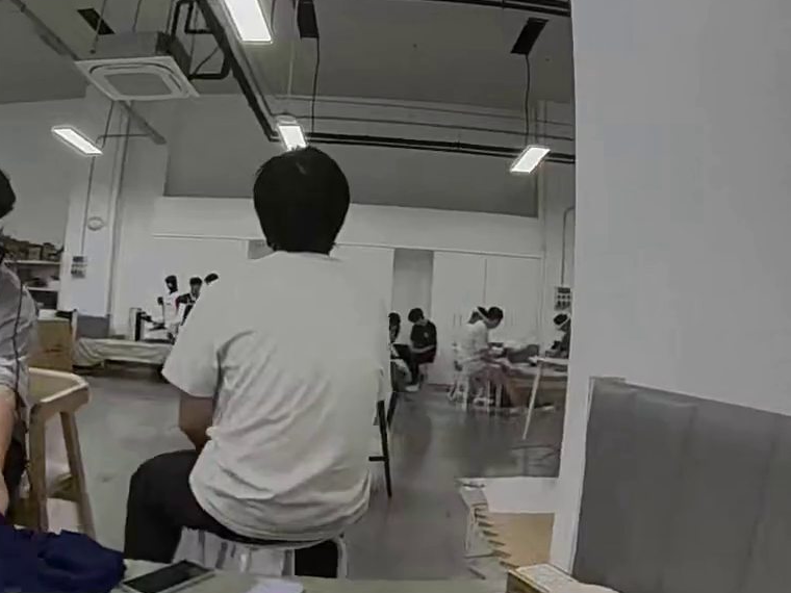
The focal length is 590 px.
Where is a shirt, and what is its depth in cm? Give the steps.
Pixel: (283, 339)
Endpoints: (276, 252), (276, 539)
Apparent span = 539 - 252 = 287 px
Physical span ≈ 59.1 cm
Distance from the camera = focal length × physical span / apparent span = 590 × 59.1 / 287 = 121.5 cm
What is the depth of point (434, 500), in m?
3.299
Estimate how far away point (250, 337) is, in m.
1.139
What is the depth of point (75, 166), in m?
8.577
